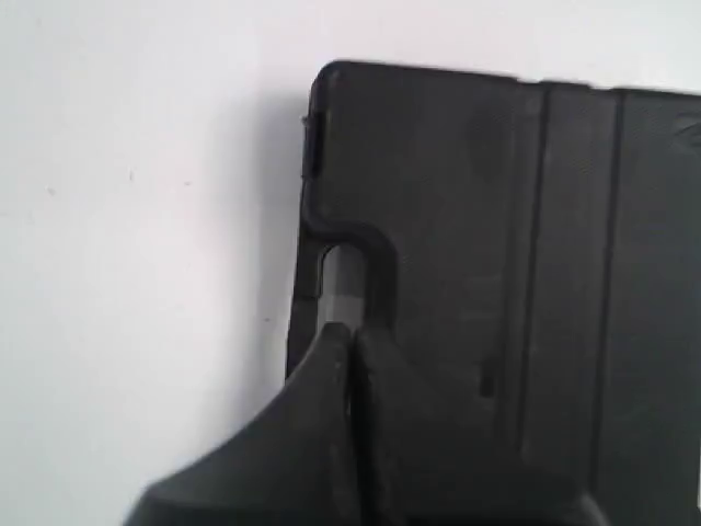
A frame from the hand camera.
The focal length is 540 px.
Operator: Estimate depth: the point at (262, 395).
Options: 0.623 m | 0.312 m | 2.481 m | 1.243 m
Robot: 0.312 m
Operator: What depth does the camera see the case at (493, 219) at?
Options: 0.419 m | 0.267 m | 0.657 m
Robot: 0.267 m
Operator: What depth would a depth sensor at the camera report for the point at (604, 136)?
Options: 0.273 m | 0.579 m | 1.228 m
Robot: 0.273 m
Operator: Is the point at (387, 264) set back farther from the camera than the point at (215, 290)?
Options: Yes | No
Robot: No
